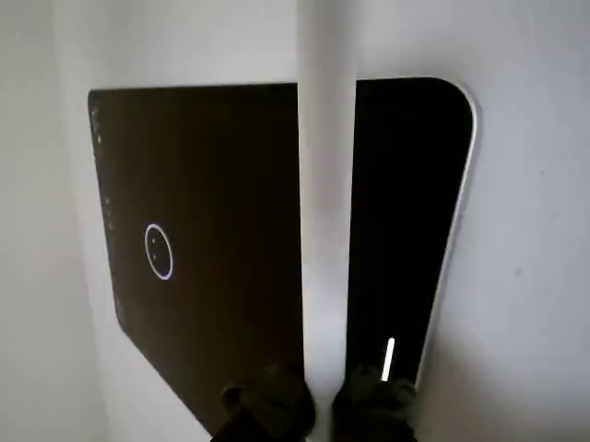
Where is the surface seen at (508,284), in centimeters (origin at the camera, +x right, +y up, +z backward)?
(5.5, -1.0, -7.4)

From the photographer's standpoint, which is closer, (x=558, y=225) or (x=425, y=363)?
(x=558, y=225)

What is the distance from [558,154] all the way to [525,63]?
0.019 meters

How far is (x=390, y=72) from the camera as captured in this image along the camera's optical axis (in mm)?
81

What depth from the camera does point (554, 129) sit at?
0.204ft

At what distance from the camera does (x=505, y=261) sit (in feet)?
0.241

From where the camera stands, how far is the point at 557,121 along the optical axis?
0.202 feet

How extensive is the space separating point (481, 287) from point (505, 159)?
0.100 ft

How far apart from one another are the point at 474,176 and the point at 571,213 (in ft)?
0.064

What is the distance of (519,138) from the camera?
67 millimetres

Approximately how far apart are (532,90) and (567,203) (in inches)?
0.93

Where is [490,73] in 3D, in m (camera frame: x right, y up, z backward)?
(0.047, 0.036, -0.067)

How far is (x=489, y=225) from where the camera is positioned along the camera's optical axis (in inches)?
2.92

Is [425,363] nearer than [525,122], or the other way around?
[525,122]

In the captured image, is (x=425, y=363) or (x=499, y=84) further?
(x=425, y=363)

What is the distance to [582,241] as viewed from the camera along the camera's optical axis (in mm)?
63

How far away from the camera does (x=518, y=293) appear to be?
0.073 metres

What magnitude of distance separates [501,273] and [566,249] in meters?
0.013

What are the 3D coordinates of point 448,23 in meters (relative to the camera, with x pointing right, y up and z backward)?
(0.039, 0.048, -0.070)

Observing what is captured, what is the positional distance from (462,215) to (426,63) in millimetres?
37

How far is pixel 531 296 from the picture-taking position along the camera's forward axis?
71 millimetres
